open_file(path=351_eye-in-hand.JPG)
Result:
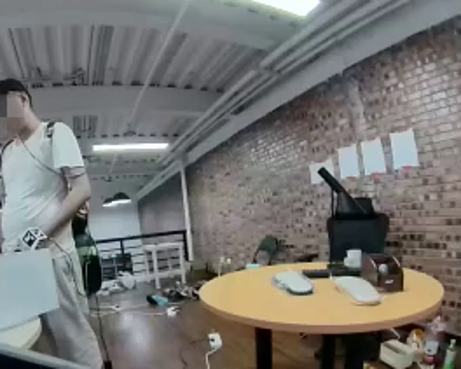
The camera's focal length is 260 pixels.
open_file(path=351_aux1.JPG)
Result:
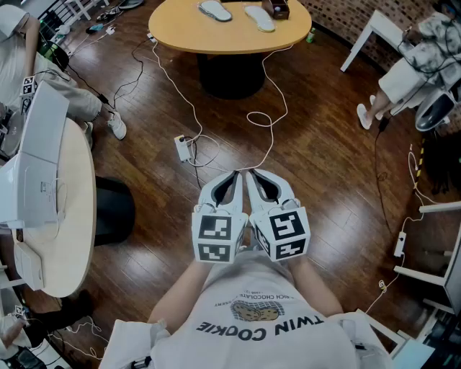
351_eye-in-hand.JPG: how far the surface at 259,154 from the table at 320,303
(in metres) 3.07 meters
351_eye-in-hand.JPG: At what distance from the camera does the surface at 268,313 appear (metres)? 0.71 meters
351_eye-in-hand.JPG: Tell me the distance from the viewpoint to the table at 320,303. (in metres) 0.78 meters
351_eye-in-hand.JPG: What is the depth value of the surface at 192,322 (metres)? 2.50 meters
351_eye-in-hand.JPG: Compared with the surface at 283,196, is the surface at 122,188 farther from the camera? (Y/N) Y
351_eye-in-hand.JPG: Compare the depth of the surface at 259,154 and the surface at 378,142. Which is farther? the surface at 259,154
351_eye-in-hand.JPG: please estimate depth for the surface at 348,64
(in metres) 2.53 meters
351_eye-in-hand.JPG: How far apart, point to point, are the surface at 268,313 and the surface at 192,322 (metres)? 2.14 meters
